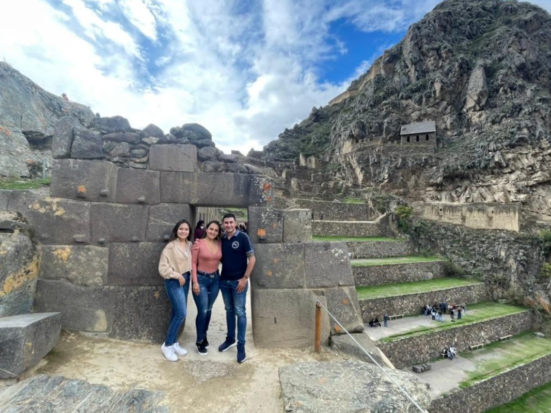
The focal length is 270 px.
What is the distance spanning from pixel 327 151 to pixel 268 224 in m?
37.7

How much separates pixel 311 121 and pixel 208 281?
51266 mm

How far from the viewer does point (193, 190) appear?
3877mm

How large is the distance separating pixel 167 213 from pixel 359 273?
10.2 metres

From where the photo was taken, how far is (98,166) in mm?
3598

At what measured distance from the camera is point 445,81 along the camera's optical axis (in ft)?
110

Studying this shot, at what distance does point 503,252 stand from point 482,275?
2.49m

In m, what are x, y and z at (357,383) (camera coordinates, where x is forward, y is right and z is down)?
(2.57, 0.74, 1.63)

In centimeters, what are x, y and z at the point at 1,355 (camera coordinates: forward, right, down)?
(236, -250, 135)

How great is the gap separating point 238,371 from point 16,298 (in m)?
2.77

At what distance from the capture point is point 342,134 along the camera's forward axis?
122 feet

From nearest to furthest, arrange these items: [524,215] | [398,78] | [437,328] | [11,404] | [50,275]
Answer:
1. [11,404]
2. [50,275]
3. [437,328]
4. [524,215]
5. [398,78]

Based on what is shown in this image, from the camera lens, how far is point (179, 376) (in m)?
2.88

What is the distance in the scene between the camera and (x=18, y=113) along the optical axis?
908 centimetres

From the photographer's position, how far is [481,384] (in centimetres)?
919

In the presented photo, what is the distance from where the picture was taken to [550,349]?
12.1m

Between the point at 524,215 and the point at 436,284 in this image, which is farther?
the point at 524,215

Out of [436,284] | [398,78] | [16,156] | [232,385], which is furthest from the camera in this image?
[398,78]

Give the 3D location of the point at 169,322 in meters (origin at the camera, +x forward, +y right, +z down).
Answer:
(3.64, -1.45, 1.58)

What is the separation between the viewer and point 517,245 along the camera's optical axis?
17.0 m

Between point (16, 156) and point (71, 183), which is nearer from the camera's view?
point (71, 183)

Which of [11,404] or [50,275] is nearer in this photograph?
[11,404]

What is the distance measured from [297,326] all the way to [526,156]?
2951 cm
